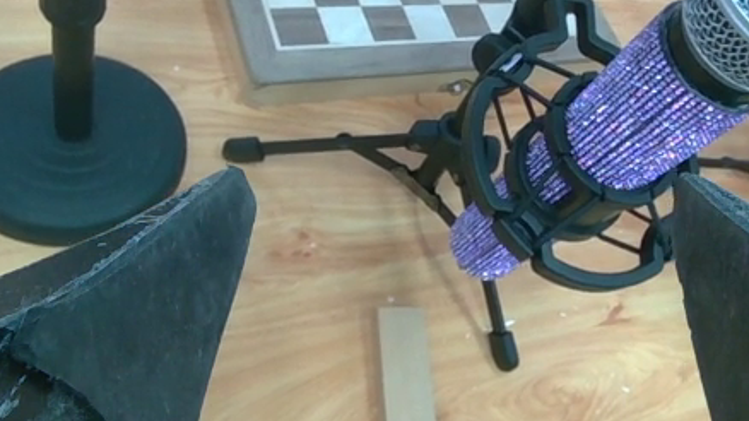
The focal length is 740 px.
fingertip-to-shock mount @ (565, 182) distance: 116 mm.
